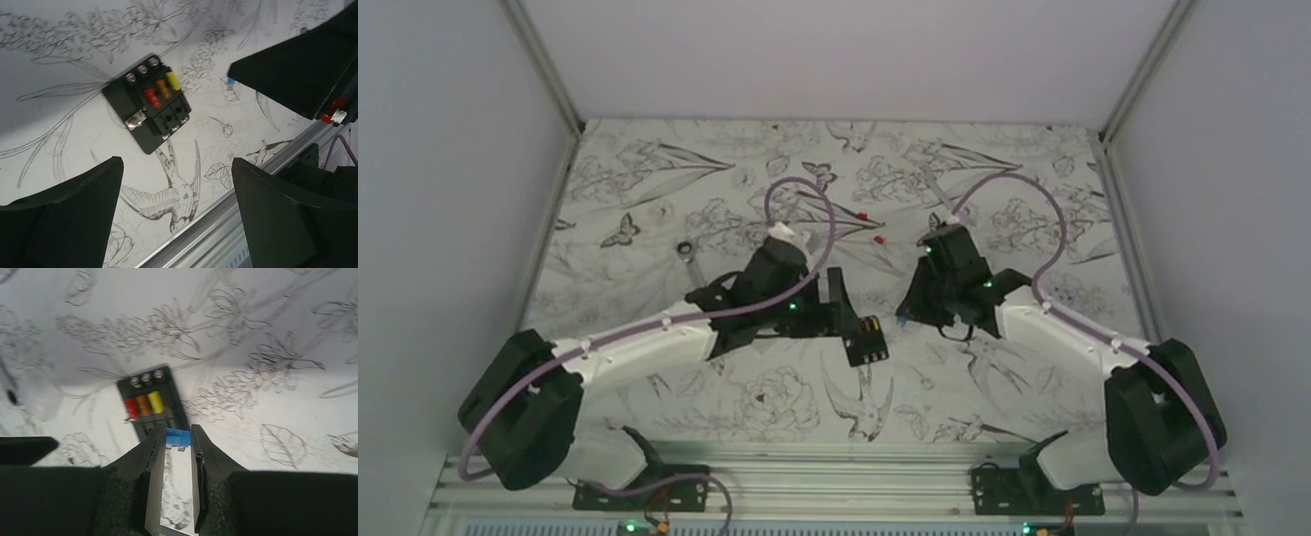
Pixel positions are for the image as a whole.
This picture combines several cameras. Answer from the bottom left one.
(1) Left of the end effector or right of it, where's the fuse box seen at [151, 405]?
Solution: Compared with the jaws, the fuse box seen at [151, 405] is off to the left.
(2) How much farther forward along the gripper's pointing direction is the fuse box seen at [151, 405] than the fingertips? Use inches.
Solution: The fuse box seen at [151, 405] lies ahead of the gripper tips, along the gripper axis, by 2.0 in.
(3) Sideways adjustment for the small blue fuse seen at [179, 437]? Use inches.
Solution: Lining my fingers up with the small blue fuse seen at [179, 437] takes a sideways move of 0.2 in right.
